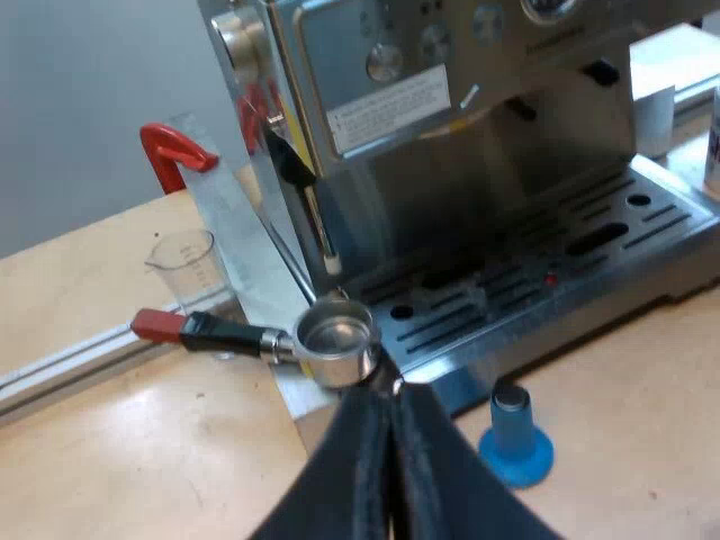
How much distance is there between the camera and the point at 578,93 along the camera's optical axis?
554 mm

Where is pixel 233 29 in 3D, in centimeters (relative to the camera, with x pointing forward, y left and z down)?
(37.9, 7.5, -14.2)

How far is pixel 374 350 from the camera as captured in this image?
47.4cm

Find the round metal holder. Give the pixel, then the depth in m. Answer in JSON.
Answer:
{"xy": [334, 341], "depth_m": 0.499}

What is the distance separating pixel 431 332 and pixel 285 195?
14.8 cm

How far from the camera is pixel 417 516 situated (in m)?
0.078

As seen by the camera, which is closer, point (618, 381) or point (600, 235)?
point (618, 381)

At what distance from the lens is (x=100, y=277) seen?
744mm

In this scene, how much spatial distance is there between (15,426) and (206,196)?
28.7cm

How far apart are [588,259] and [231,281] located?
0.303 meters

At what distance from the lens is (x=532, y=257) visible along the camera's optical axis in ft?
1.781

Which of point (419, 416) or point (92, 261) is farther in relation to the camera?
point (92, 261)

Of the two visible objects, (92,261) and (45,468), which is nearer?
(45,468)

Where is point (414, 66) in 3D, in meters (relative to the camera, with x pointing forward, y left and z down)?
(0.352, -0.023, -0.113)

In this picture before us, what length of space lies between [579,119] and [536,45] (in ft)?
0.691

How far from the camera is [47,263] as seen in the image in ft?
2.577

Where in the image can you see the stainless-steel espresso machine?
[473,124]

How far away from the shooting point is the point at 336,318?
50.2cm

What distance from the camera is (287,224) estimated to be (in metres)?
0.543
